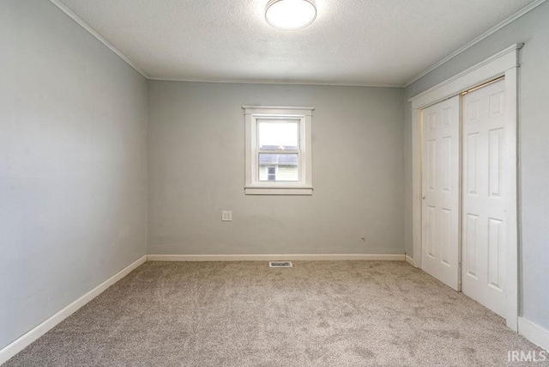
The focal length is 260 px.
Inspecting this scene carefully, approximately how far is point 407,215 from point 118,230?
3604 millimetres

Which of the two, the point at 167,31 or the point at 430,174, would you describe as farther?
the point at 430,174

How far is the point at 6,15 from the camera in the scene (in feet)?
5.24

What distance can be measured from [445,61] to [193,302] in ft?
11.6

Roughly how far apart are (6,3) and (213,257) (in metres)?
3.00

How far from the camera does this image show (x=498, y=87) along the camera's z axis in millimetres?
2221

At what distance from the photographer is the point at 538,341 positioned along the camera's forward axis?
1.81 meters

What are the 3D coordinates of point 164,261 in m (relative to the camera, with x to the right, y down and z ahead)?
(-1.48, 1.05, 3.52)

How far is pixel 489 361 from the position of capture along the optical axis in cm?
164

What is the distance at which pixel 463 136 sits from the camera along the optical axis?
2.61 m

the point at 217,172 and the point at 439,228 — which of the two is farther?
the point at 217,172

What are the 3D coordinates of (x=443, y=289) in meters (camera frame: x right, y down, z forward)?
(1.74, 1.09, 2.71)

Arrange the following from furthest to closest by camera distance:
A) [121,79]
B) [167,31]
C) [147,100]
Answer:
[147,100] > [121,79] > [167,31]

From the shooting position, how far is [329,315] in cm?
217

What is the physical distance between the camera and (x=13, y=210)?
1.65 meters

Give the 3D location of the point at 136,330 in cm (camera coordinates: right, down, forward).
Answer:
(-103, 109, 195)

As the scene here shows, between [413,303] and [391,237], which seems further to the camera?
[391,237]

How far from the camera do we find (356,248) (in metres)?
3.66

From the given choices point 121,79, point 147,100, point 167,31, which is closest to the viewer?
point 167,31

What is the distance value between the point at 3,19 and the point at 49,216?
4.19 ft

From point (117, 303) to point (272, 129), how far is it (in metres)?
2.68

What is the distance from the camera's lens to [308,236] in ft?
11.9

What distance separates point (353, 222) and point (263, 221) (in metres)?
1.26
